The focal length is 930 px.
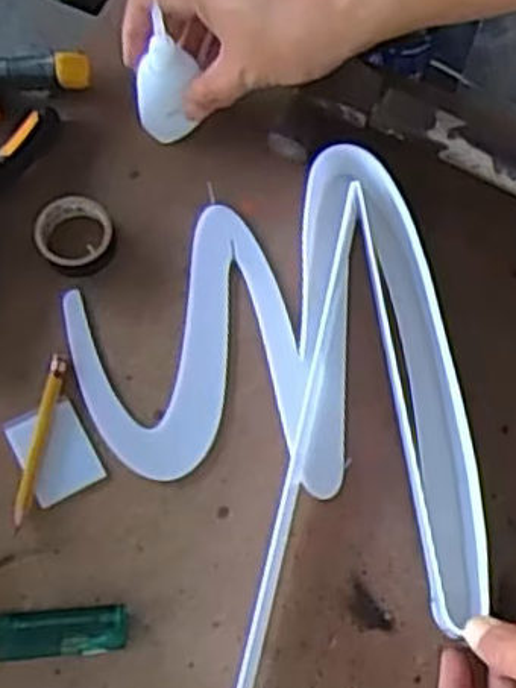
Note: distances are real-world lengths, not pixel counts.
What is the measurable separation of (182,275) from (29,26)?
21.3 cm

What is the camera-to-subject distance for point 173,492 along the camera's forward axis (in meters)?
0.53

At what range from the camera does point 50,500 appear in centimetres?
52.7

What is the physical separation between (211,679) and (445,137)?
34.2cm

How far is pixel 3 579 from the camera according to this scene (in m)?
0.51

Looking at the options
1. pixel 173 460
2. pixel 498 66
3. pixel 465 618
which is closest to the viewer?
pixel 465 618

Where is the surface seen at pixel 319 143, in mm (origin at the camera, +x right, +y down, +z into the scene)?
(38, -124, 576)

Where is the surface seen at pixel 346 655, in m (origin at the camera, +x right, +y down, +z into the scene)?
(0.048, 0.167, 0.500)

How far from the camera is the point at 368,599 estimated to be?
1.668ft

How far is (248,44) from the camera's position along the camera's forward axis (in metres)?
0.49

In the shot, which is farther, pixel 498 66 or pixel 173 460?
pixel 498 66

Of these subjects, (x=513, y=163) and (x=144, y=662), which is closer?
(x=144, y=662)

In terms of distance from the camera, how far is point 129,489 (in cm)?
52.8

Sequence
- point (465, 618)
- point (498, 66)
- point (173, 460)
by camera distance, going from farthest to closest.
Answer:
point (498, 66) > point (173, 460) > point (465, 618)

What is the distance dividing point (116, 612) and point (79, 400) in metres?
0.12

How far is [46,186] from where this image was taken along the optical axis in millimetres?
575

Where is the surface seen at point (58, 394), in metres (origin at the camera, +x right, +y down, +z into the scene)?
(-0.113, 0.028, 0.542)

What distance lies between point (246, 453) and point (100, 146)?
21.5cm

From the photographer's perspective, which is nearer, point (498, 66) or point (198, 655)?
point (198, 655)

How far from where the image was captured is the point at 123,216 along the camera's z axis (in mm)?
579

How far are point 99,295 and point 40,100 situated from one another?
14.5 centimetres

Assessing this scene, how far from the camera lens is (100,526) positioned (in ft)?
1.72

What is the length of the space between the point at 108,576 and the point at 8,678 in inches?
2.77
